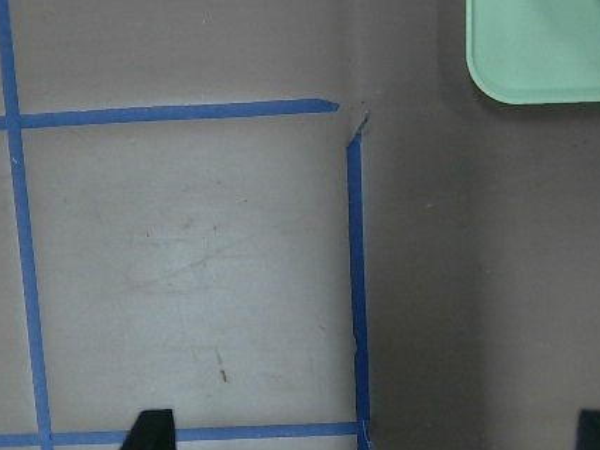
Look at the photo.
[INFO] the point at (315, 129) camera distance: 466 millimeters
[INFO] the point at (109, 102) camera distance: 470 millimeters
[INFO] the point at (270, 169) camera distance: 472 millimeters
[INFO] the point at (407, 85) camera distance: 459 millimeters
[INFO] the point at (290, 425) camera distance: 500 millimeters
